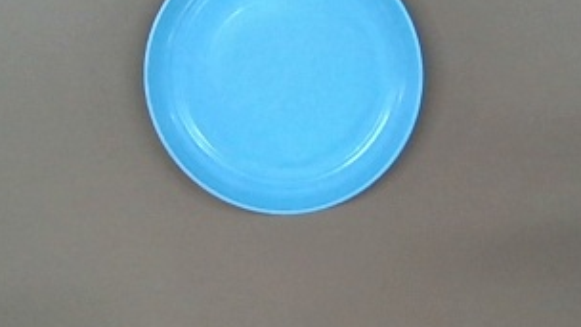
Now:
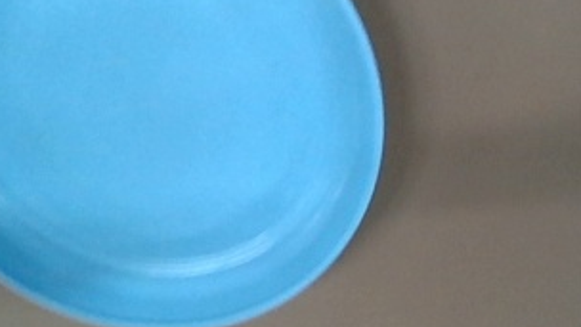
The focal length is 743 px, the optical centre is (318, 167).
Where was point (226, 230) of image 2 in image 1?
[323, 156]
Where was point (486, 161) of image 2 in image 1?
[471, 118]
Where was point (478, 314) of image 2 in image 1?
[466, 217]
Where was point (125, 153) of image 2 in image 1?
[270, 107]
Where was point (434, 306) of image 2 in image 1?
[441, 212]
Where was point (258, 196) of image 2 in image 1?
[345, 134]
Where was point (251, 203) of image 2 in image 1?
[340, 139]
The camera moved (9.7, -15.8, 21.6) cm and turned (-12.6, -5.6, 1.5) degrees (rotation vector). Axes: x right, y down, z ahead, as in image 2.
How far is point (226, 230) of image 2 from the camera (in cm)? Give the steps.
Match in image 1: (323, 156)
Lens distortion: small
Corrected for the turn = (323, 156) rotated by (12.6, 5.6, -1.5) degrees = (395, -12)
Parallax in y = -12 - 230 = -242 px
Pixels from centre = -12 - 167 = -179 px
Depth = (focal length * move down - pixels from centre * move ahead) / parallax = (743 * (-15.8) - (-179) * 21.6) / (-242) = (-11739.4 - (-3866.4)) / (-242) = -7873 / (-242) = 32.5 cm
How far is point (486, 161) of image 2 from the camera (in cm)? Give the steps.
Match in image 1: (471, 118)
Lens distortion: small
Corrected for the turn = (471, 118) rotated by (12.6, 5.6, -1.5) degrees = (553, -60)
Parallax in y = -60 - 161 = -221 px
Pixels from centre = -60 - 167 = -227 px
Depth = (focal length * move down - pixels from centre * move ahead) / parallax = (743 * (-15.8) - (-227) * 21.6) / (-221) = (-11739.4 - (-4903.2)) / (-221) = -6836.2 / (-221) = 30.9 cm
